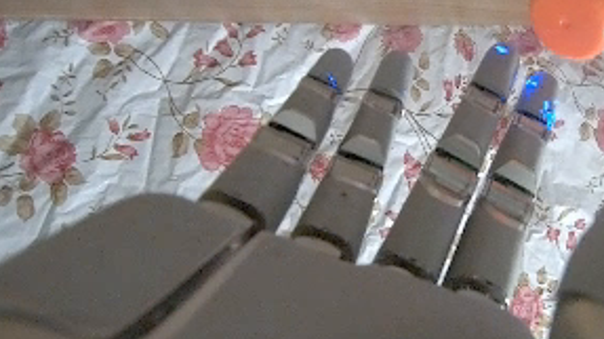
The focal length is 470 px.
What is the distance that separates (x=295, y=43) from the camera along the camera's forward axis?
66.9cm

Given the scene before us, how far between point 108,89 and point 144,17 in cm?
9.0

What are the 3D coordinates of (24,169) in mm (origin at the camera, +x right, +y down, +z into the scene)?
(-292, -2, 654)

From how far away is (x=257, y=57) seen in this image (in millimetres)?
667

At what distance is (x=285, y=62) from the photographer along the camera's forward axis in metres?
0.668

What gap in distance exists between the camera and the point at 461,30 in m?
0.684

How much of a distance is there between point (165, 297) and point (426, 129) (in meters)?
0.627

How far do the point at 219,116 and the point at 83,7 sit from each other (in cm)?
17.2

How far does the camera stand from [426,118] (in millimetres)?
661

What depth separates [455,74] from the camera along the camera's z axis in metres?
0.672

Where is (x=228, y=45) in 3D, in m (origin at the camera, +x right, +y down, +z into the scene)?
(-0.085, -0.150, 0.666)

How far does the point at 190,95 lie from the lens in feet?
2.172

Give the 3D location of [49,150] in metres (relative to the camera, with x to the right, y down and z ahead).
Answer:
(-0.269, -0.022, 0.655)

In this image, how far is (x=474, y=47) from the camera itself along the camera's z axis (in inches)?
26.81

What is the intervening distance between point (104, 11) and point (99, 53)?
5.8 centimetres

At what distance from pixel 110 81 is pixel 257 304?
637mm

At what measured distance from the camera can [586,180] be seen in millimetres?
645
